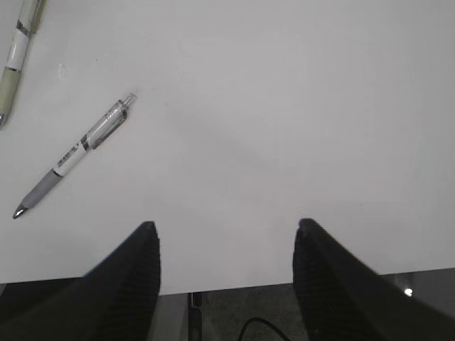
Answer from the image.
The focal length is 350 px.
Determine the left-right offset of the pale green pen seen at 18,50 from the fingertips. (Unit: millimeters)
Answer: left by 171 millimeters
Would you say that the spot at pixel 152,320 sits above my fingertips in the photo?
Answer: no
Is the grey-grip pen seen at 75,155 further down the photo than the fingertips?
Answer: no
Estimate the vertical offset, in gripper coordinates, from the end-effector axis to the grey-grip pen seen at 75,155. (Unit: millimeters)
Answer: down by 53 millimeters
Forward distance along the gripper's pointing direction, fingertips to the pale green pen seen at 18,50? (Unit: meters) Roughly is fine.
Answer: about 0.21 meters
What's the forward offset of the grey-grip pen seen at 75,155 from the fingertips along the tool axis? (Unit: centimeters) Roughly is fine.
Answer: about 19 centimeters
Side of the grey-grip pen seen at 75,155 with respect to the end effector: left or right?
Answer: left
